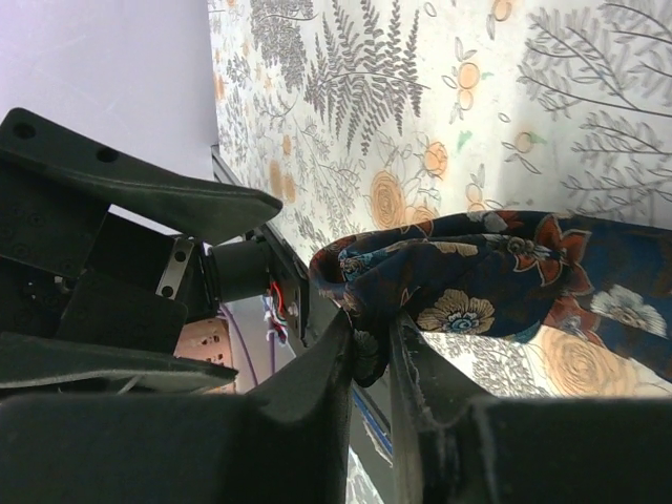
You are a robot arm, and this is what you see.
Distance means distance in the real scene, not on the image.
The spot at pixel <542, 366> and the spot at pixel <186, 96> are 0.639 m apart.
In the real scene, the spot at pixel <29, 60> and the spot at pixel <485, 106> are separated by 0.620 m, point to point.
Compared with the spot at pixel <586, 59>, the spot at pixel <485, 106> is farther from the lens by 0.045 m.
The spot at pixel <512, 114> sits 0.174 m from the camera.
